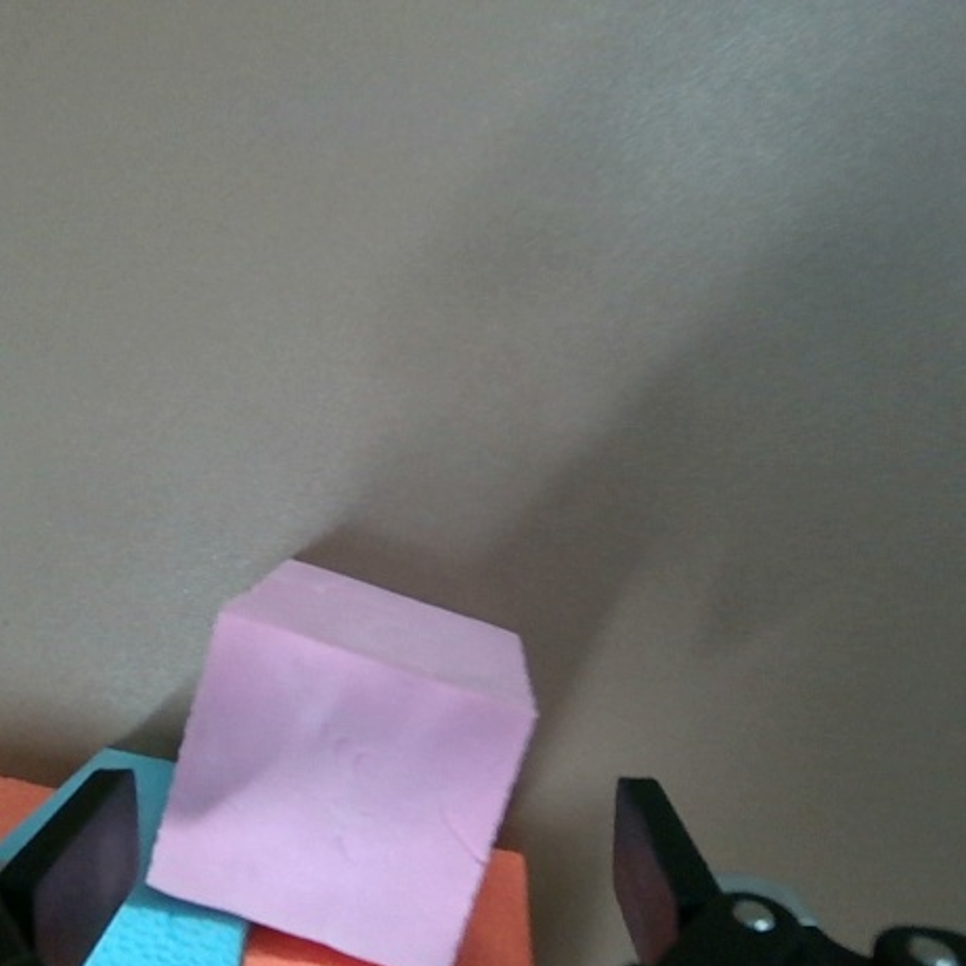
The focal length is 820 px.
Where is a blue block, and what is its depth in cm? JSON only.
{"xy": [160, 923], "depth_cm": 16.3}
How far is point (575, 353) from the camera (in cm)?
20.3
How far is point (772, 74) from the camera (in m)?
0.193
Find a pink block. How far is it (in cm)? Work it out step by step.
Pixel: (348, 784)
Endpoints: (188, 712), (502, 819)
Span in the image = √((502 - 188)² + (819 - 712)²) = 332 px
Actual span ≈ 6.4 cm
Depth = focal length × actual span / span in the image = 820 × 6.4 / 332 = 15.8 cm
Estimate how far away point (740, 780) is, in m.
0.211
